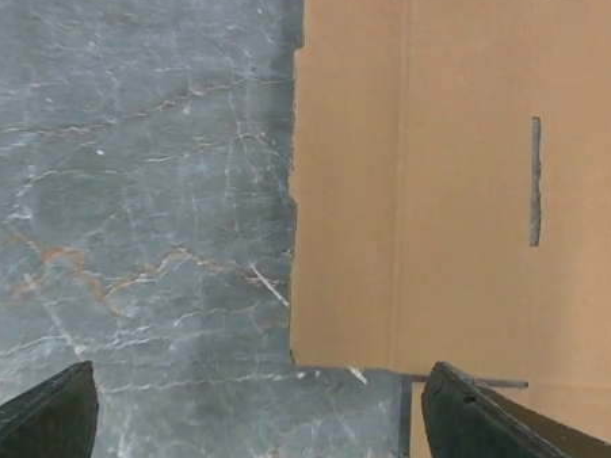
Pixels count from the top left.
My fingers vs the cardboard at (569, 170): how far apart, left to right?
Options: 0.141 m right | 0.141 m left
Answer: 0.141 m right
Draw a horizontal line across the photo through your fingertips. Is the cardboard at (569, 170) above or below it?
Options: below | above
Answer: above
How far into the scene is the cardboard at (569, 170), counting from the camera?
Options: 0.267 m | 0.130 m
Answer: 0.267 m
